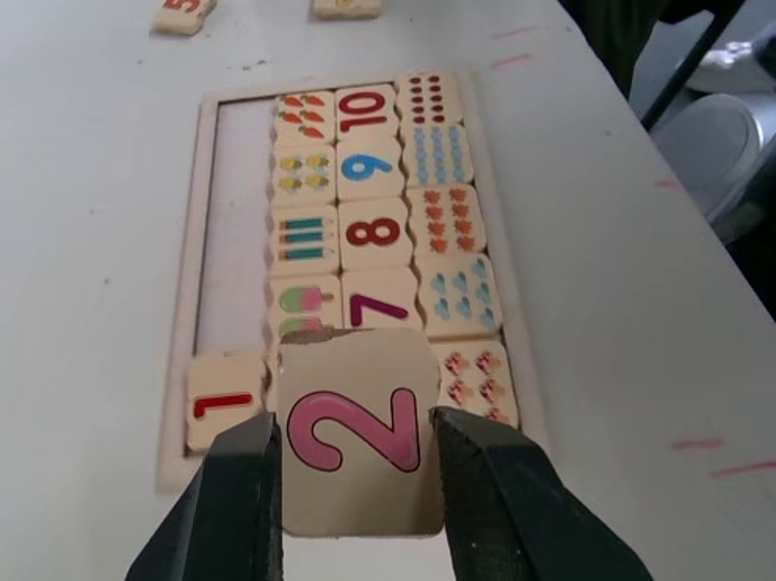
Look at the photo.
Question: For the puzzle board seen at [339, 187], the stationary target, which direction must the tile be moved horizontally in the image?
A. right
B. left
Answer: B

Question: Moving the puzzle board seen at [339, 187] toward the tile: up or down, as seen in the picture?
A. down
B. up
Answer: A

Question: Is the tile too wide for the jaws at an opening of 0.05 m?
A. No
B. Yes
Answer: A

